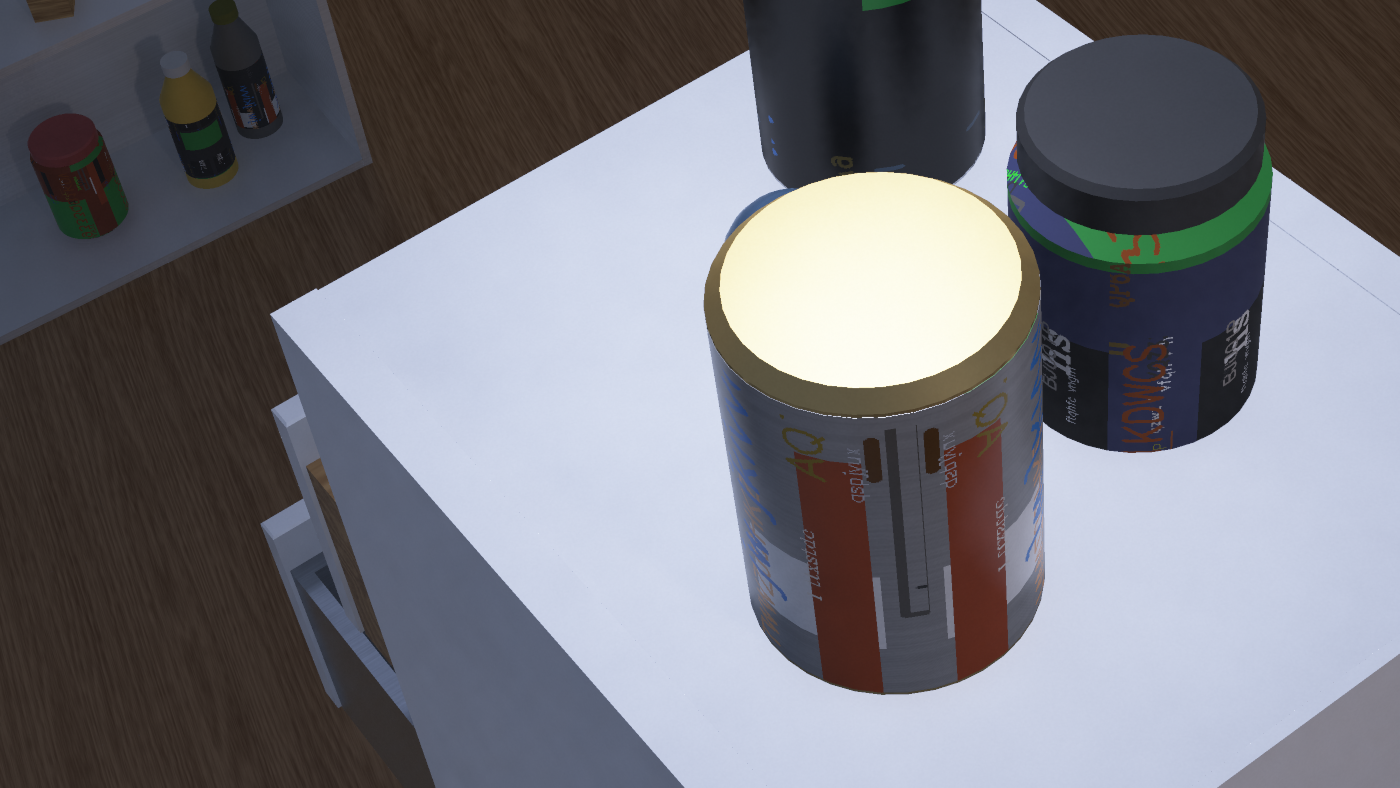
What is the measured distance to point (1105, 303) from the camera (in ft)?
1.941

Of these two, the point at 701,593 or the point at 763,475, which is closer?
the point at 763,475

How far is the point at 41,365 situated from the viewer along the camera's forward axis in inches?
102.16

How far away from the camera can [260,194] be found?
2.721 metres

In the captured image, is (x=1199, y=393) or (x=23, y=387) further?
(x=23, y=387)

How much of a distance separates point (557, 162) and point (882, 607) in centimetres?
22.6

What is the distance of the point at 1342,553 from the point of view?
60.9 centimetres

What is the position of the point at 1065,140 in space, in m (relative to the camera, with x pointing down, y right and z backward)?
(-0.060, 0.086, -0.581)

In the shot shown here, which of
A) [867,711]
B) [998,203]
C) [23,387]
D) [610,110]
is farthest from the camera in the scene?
[610,110]

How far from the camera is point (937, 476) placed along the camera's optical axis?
53.3cm

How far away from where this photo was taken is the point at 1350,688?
582mm

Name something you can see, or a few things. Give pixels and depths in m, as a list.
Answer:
- jar (1144, 237): 0.579 m

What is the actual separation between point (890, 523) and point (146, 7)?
205.7 centimetres

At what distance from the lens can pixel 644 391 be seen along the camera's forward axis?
2.203 feet

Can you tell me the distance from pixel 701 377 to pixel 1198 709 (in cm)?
16.8

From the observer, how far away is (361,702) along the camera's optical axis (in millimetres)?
1105

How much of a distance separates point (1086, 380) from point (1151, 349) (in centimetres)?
2.1

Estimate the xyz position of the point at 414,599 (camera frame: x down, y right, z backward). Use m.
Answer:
(0.062, -0.086, -0.744)
